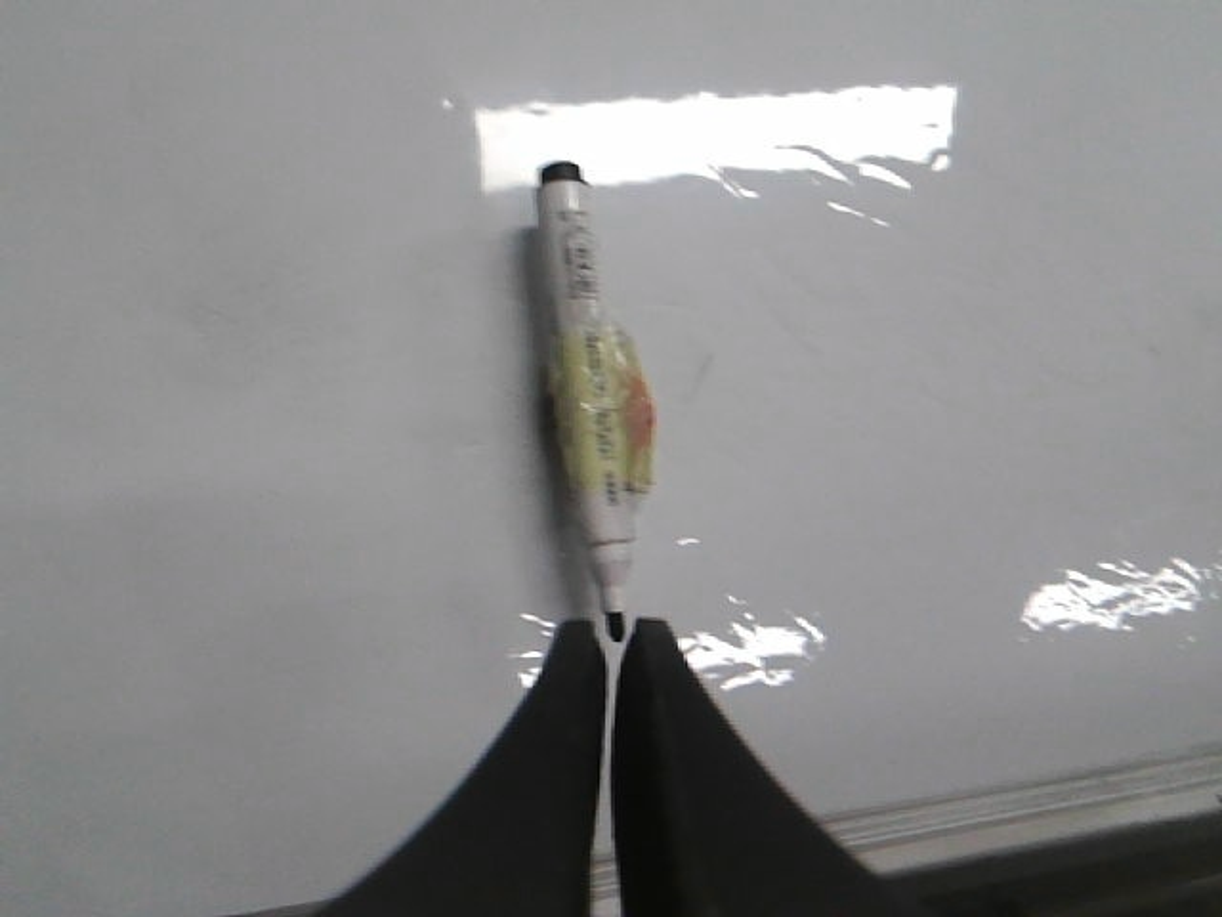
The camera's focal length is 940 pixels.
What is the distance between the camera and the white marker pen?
248 millimetres

